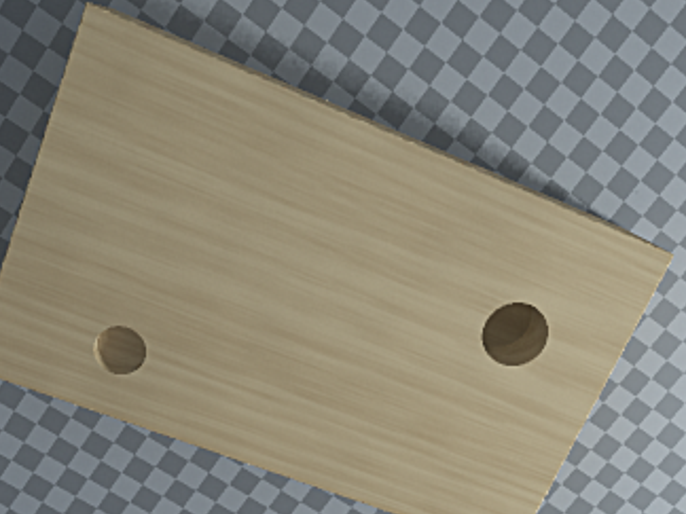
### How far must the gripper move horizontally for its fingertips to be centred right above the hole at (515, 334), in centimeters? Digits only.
7.5

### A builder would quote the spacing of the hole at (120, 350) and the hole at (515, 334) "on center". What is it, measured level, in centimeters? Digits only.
13.6

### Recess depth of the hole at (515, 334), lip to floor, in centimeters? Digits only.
2.1

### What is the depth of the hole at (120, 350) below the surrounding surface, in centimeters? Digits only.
0.6

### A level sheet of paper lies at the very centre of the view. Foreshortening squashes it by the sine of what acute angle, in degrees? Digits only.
76

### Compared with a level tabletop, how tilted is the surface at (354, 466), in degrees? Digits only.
0

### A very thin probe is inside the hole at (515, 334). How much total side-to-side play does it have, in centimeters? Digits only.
2.4

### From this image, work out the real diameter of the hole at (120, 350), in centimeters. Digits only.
1.8

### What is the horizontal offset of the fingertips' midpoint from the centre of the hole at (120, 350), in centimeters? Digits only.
6.6

